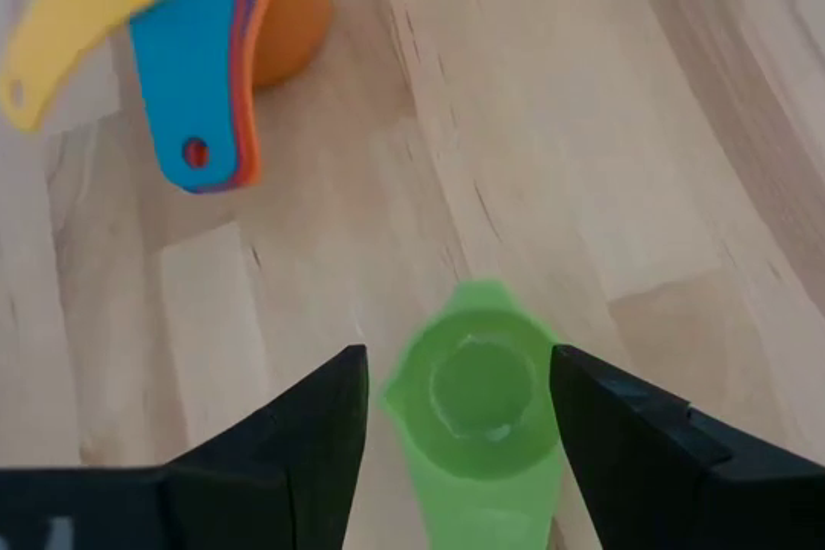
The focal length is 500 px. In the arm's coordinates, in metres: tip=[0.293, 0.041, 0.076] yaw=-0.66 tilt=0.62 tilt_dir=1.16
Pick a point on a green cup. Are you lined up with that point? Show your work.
Green cup: pixel (469, 388)
Spot straight below the gripper: (482, 377)
Error right in the image ≈ -0.005 m
Error up in the image ≈ -0.004 m
Image right, in the arm's axes = (cos(yaw), sin(yaw)) = (cos(-0.66), sin(-0.66)) = (0.790, -0.613)
Image up, in the arm's axes = (-sin(yaw), cos(yaw)) = (0.613, 0.790)
Move = error right × image right + error up × image up = -0.005 × (0.790, -0.613) + (-0.004) × (0.613, 0.790) = (-0.006, 0.000) m
Goal = tip + move = (0.293, 0.041) + (-0.006, 0.000) = (0.287, 0.041) m
Distance to move = √((-0.006)² + 0.000²) = 0.006 m
Lined up (within 0.02 m)? 0.006 < 0.02, so yes
